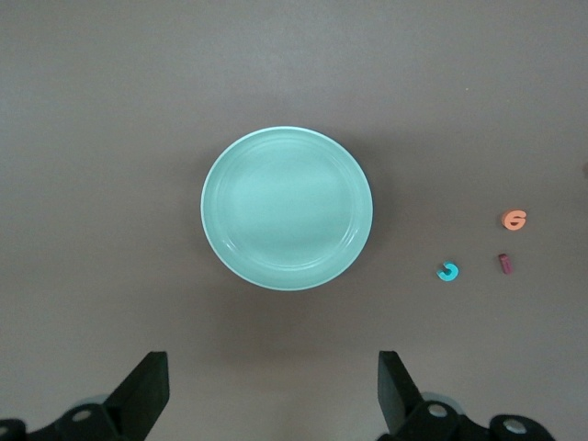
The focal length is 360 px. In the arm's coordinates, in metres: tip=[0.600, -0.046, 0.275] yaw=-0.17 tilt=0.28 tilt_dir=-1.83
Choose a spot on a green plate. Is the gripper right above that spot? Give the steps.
Green plate: pixel (287, 201)
Spot straight below the gripper: (293, 193)
Error right in the picture ≈ -0.008 m
Error up in the picture ≈ -0.011 m
Picture right, in the arm's axes = (cos(yaw), sin(yaw)) = (cos(-0.17), sin(-0.17)) = (0.986, -0.169)
Picture up, in the arm's axes = (-sin(yaw), cos(yaw)) = (0.169, 0.986)
Move = error right × picture right + error up × picture up = -0.008 × (0.986, -0.169) + (-0.011) × (0.169, 0.986) = (-0.010, -0.009) m
Goal = tip + move = (0.600, -0.046) + (-0.010, -0.009) = (0.590, -0.055) m
Length of the move = √((-0.010)² + (-0.009)²) = 0.013 m
Lined up (within 0.02 m)? 0.013 < 0.02, so yes
